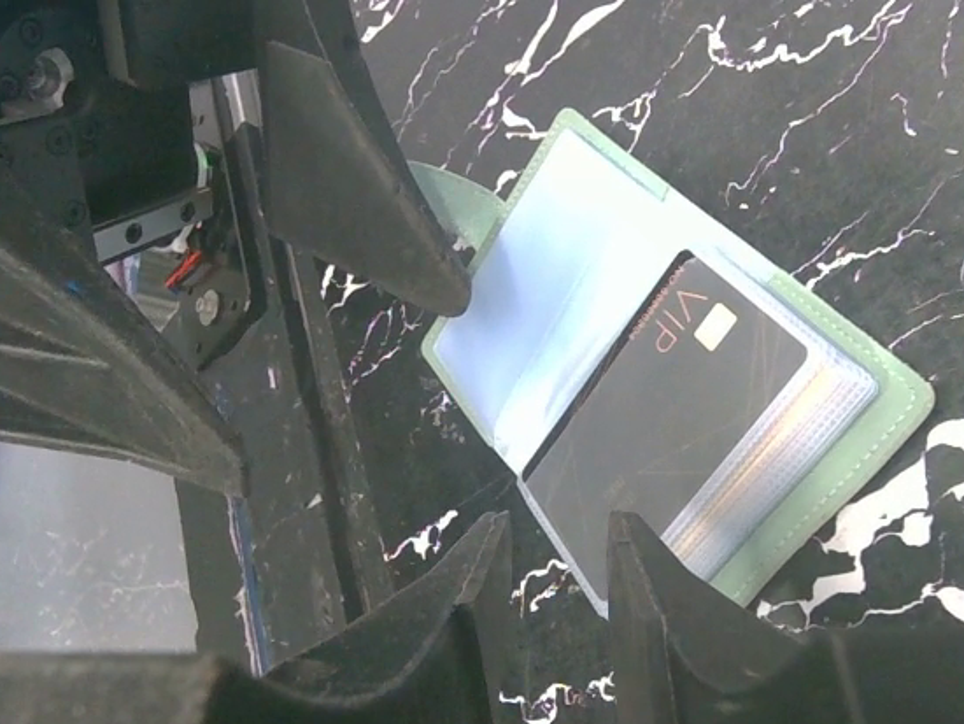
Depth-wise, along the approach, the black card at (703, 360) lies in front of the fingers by 2.3 inches.
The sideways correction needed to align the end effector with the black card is 1.5 inches right.
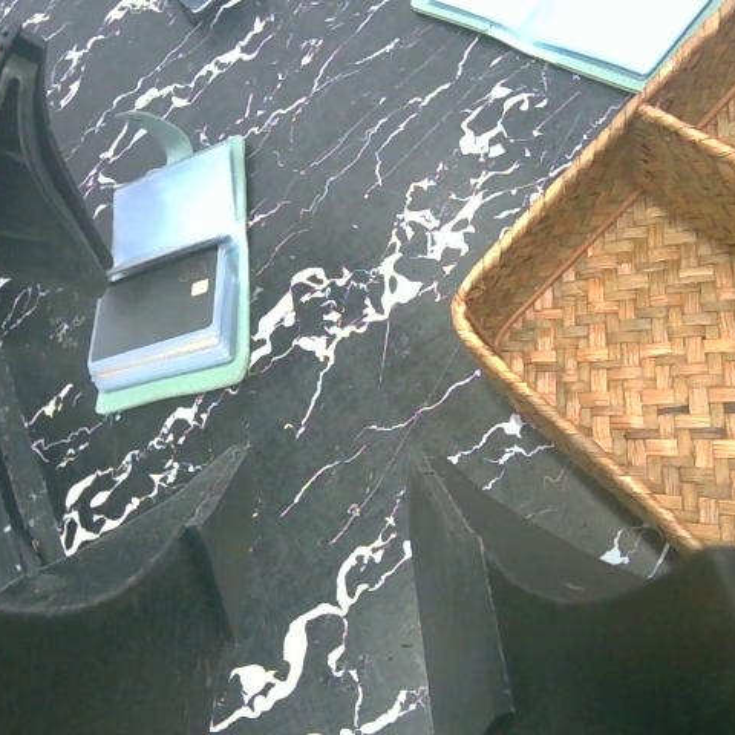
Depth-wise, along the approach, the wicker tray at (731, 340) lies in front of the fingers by 3.4 inches.
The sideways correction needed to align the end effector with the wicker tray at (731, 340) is 6.0 inches right.
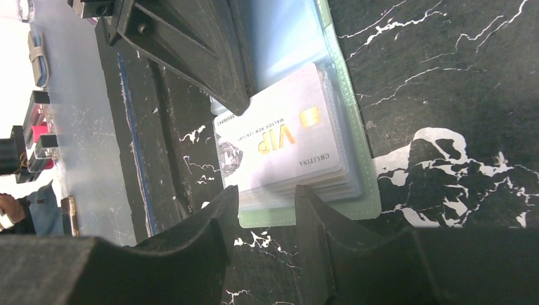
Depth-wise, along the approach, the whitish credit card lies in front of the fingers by 1.0 inches.
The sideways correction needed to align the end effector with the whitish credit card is 0.3 inches right.
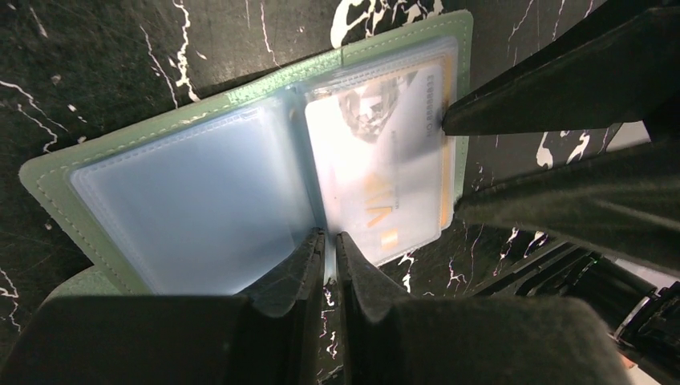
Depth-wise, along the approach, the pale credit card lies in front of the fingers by 0.6 inches.
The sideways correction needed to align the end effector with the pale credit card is 0.8 inches right.
